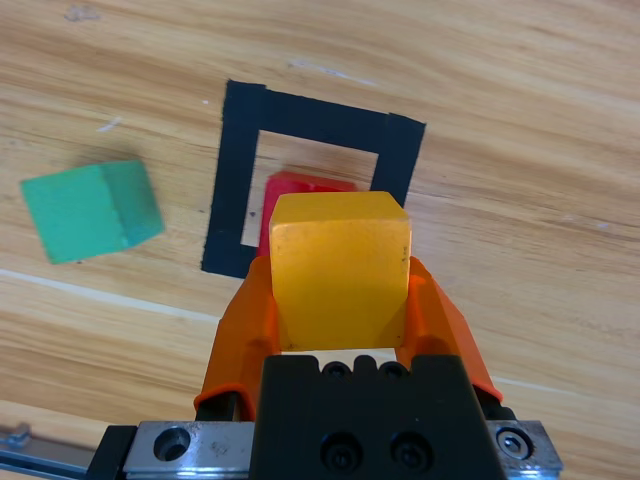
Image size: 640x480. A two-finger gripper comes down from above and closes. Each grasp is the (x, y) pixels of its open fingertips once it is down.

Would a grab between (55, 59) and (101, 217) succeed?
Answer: No

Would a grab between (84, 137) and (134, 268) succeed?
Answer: Yes

